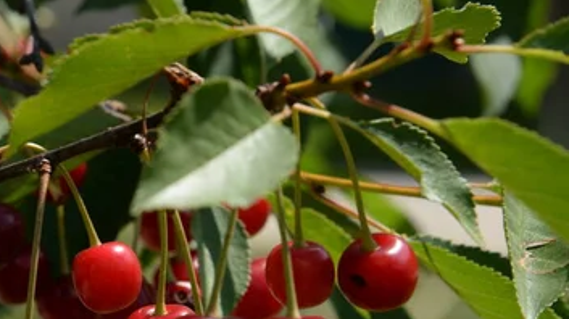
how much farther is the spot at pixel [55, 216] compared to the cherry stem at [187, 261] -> 13.5 centimetres
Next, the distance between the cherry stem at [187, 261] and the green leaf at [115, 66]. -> 6.4 centimetres
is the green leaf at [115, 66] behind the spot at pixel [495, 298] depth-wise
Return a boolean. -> false
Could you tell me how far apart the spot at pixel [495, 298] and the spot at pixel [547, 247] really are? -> 3.0 centimetres
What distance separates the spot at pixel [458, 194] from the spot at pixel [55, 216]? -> 18.8 centimetres
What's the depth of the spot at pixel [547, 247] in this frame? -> 43.3 centimetres
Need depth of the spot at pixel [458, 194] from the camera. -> 40.8 centimetres
